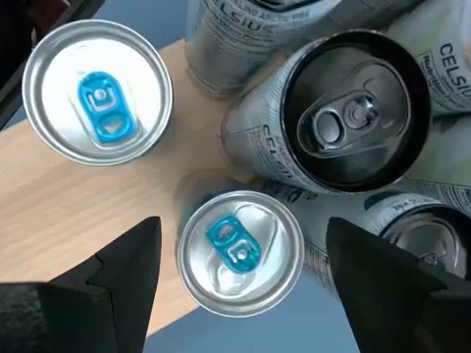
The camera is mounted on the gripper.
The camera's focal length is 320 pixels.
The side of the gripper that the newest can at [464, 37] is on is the right.
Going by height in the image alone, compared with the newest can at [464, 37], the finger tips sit lower.
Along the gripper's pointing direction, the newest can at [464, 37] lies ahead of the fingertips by 0.029 meters.
